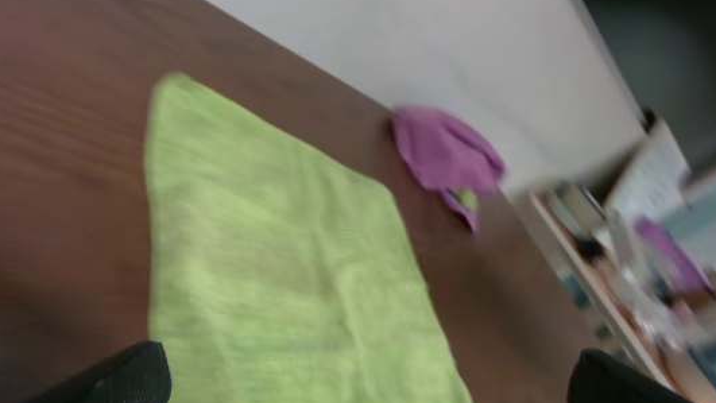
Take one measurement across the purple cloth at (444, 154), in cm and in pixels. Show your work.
Physical size ≈ 20.8 cm
Opposite edges: (395, 111), (488, 193)
Apparent size = √((488 - 395)² + (193 - 111)²) = 124 px
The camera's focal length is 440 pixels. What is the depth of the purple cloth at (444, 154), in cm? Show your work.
Distance from the camera = focal length × physical size / apparent size = 440 × 20.8 / 124 = 73.8 cm
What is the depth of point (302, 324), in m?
0.315
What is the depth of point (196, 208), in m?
0.313
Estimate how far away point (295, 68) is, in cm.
61.2
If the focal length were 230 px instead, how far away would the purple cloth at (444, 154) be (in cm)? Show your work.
Distance from the camera = focal length × physical size / apparent size = 230 × 20.8 / 124 = 38.6 cm
